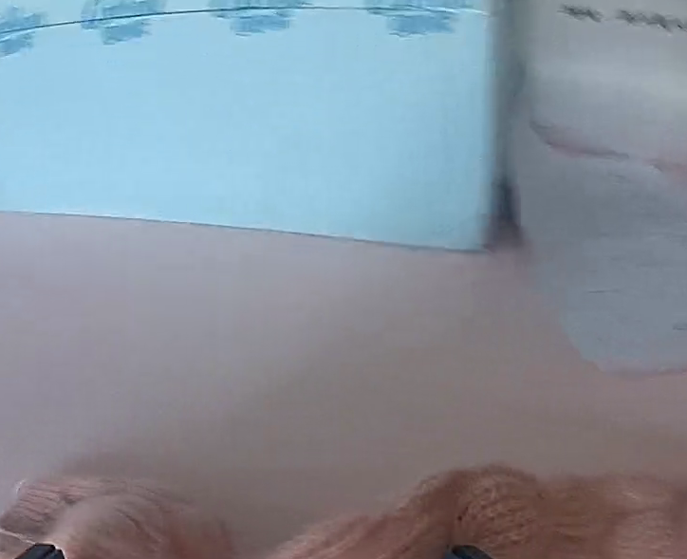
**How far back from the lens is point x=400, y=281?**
38.8 cm

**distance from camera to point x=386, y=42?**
36.9 cm

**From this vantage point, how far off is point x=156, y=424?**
28.2 cm

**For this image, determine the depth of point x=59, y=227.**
46.7 cm

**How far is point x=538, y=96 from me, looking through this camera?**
54.3 cm

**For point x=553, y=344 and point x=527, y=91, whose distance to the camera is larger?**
Point x=527, y=91

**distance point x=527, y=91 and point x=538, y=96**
1.0 cm

